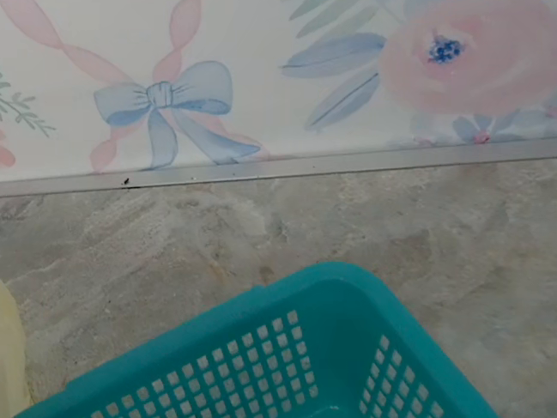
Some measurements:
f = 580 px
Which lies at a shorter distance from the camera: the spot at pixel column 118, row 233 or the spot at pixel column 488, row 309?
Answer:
spot at pixel column 488, row 309
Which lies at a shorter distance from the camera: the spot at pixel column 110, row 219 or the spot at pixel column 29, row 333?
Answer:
spot at pixel column 29, row 333
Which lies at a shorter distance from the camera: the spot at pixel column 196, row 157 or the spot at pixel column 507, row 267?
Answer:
spot at pixel column 507, row 267
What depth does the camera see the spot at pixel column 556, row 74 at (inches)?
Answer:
21.9
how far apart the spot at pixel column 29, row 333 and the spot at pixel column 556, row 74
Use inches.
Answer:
19.9
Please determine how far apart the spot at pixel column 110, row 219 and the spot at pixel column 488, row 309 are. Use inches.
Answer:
13.6
